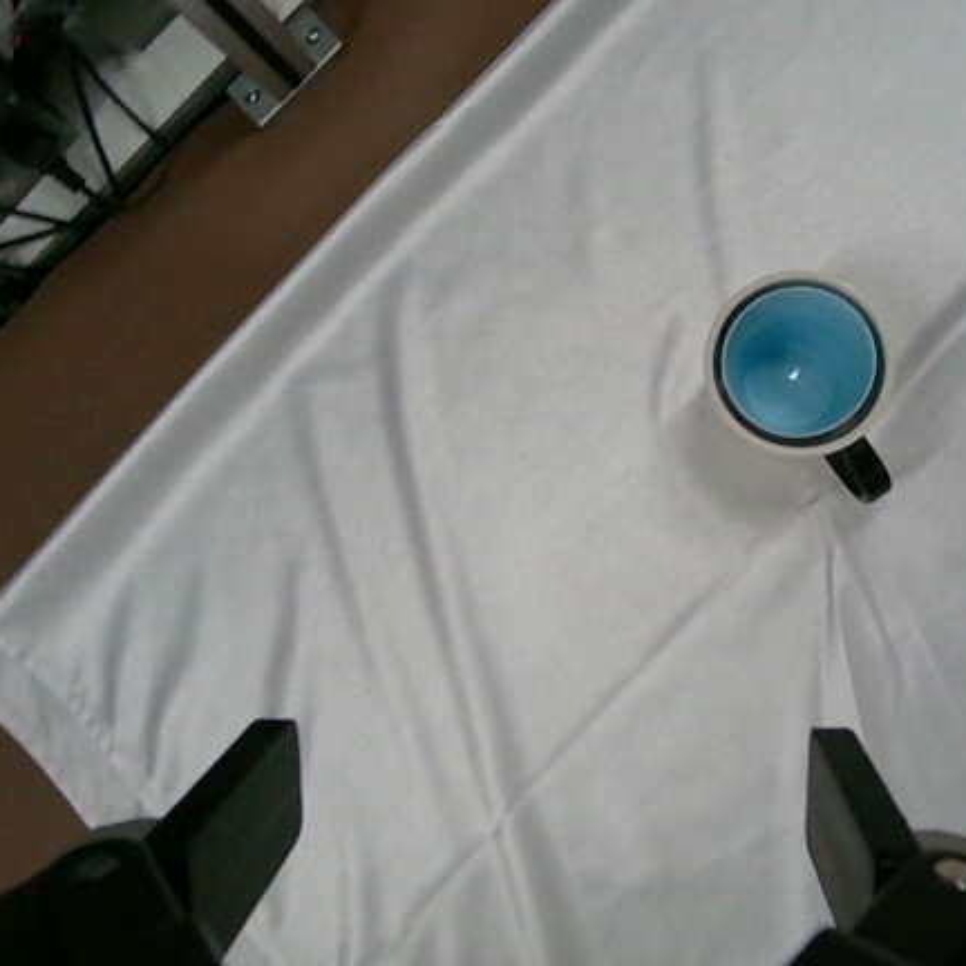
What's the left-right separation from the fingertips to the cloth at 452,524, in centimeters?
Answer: That's 8.9 cm left.
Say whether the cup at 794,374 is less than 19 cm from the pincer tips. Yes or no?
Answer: no
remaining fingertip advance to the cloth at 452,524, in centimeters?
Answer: About 37.5 cm, forward only.
